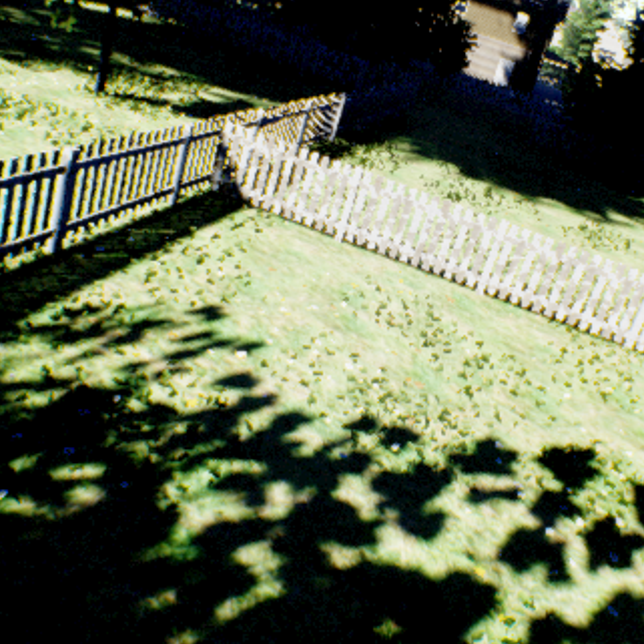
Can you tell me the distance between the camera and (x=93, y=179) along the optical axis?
8.41 m

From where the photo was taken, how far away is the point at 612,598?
5.56 m

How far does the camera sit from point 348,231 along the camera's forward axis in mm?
10687

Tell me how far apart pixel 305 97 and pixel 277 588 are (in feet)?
67.6

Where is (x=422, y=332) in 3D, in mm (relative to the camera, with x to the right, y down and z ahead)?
(1367, 102, 8641)

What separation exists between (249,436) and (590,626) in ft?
10.6

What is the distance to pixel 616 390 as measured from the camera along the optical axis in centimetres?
867

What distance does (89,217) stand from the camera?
28.4 ft

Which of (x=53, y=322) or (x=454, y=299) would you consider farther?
(x=454, y=299)

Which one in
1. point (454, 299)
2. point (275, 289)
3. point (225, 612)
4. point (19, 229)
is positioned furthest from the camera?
point (454, 299)

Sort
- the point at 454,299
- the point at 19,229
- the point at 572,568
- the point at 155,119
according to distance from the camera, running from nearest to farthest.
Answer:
the point at 572,568, the point at 19,229, the point at 454,299, the point at 155,119

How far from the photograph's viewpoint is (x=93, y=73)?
17573mm

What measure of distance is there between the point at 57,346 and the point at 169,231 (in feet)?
10.5

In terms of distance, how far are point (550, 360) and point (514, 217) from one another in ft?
22.8

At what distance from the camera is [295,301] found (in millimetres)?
8673

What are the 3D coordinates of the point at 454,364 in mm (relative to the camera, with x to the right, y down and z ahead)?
(1712, 503, 8251)

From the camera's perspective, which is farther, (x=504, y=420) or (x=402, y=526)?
(x=504, y=420)

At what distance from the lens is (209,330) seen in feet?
25.1

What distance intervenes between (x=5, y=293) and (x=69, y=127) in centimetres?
620

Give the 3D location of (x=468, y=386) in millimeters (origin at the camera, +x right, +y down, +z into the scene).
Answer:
(1781, 735, 7785)

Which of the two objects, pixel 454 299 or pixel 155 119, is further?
pixel 155 119

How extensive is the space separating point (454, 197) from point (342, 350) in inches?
333

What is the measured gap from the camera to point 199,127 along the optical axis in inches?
402
